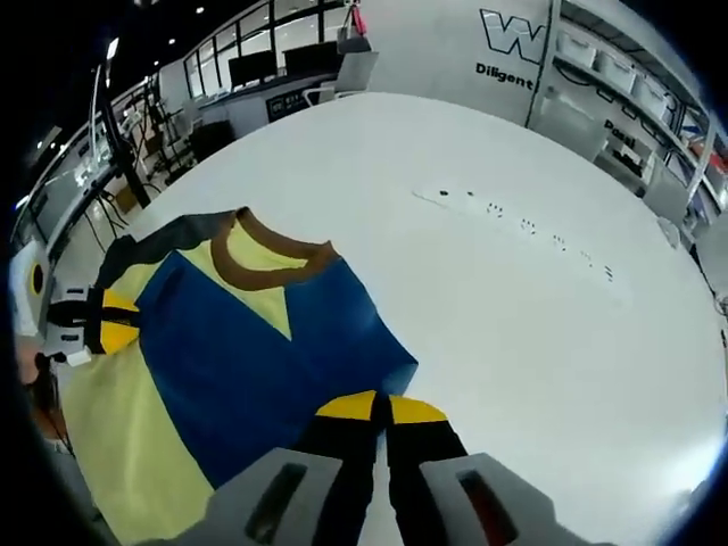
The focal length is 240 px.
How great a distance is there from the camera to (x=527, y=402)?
12.1 centimetres

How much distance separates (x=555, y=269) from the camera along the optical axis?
18.7 centimetres

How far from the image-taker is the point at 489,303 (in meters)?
0.17

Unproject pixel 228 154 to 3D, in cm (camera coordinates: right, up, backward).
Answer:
(-29.5, 25.8, -35.3)

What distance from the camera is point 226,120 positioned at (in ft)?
4.79

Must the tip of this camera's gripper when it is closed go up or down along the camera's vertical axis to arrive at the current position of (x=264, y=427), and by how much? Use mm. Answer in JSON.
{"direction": "down", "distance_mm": 25}

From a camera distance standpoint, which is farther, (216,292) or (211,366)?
(216,292)

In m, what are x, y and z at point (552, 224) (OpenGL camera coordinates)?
(0.210, 0.073, -0.228)

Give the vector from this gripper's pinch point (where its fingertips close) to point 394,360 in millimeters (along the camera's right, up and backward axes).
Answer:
(-2, 11, -10)

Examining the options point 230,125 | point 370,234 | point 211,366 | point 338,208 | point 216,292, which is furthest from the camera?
point 230,125

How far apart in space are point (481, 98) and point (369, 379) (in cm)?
247.7

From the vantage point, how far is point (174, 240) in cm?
20.1

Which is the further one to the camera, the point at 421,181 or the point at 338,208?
the point at 421,181

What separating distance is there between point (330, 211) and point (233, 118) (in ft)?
7.26

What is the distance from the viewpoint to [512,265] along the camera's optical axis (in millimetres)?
187

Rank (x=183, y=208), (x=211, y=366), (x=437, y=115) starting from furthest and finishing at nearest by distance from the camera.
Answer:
1. (x=437, y=115)
2. (x=183, y=208)
3. (x=211, y=366)

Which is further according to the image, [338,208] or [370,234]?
[338,208]

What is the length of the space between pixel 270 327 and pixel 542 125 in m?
1.82

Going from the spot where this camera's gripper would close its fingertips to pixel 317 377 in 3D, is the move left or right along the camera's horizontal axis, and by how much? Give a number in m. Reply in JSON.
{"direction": "left", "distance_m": 0.046}

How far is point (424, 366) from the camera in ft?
0.46

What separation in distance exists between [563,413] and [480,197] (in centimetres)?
23.4

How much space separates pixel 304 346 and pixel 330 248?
81 millimetres

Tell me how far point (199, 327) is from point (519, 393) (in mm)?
228

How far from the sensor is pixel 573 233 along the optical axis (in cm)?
22.2

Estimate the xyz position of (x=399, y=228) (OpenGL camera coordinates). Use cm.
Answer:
(2.0, 5.1, -21.1)

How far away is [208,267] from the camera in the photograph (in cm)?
17.8

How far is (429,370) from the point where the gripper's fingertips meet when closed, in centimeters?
2.3
